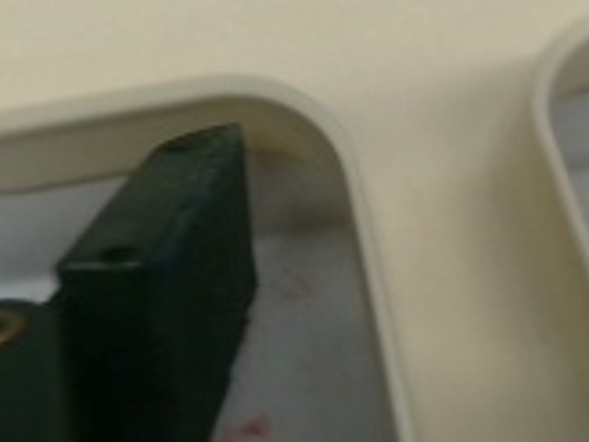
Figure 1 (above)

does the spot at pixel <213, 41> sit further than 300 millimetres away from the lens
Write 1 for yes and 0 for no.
0
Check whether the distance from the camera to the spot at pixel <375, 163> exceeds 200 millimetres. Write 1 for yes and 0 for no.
0
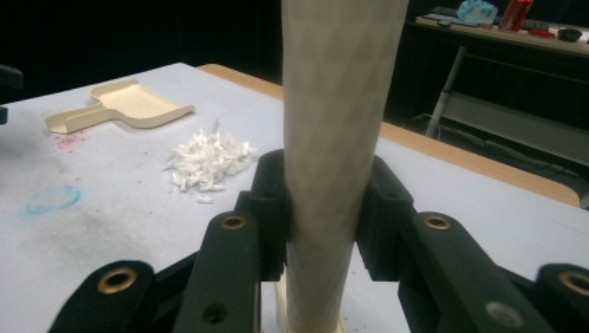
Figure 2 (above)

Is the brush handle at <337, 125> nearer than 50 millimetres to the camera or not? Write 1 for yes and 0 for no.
0
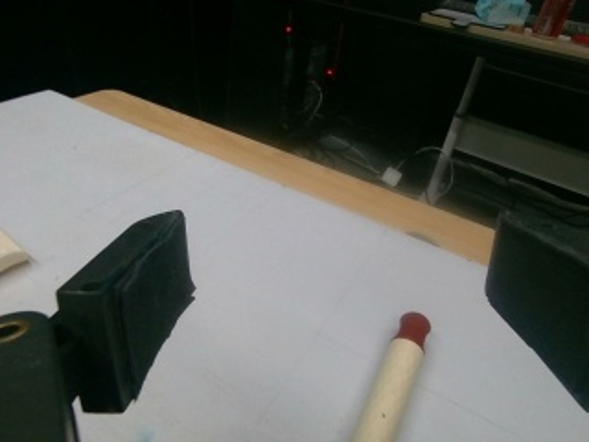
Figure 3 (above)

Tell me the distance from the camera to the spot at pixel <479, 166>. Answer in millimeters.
approximately 1743 millimetres
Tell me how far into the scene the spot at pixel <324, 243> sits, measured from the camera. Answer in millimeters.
approximately 363 millimetres
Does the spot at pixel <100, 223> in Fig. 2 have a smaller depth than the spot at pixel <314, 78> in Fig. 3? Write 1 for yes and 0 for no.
1
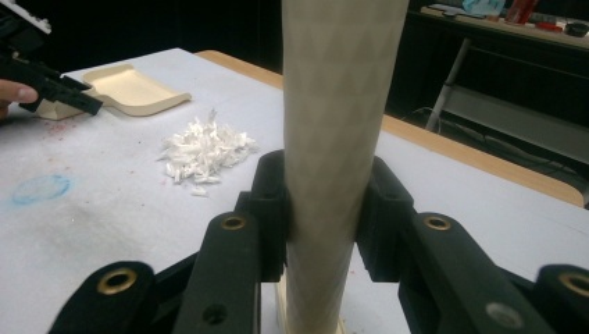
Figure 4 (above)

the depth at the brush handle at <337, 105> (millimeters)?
approximately 65 millimetres
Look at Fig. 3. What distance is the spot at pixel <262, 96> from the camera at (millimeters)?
approximately 1508 millimetres
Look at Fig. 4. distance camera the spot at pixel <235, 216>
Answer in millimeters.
approximately 74 millimetres
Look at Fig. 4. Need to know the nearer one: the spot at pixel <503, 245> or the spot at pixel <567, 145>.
the spot at pixel <503, 245>
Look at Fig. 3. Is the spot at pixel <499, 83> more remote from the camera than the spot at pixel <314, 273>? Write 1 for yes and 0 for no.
1
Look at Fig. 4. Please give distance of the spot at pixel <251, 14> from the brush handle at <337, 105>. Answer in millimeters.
approximately 1671 millimetres
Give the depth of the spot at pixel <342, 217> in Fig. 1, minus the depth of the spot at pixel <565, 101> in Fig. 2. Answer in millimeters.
-1194 millimetres
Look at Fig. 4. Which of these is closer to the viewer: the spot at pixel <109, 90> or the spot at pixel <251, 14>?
the spot at pixel <109, 90>
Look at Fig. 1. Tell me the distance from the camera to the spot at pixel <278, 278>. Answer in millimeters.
approximately 107 millimetres
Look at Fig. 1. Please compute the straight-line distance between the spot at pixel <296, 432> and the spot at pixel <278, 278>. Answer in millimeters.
approximately 21 millimetres
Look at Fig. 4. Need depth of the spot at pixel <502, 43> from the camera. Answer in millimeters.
approximately 929 millimetres
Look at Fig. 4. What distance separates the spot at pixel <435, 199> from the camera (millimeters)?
approximately 360 millimetres
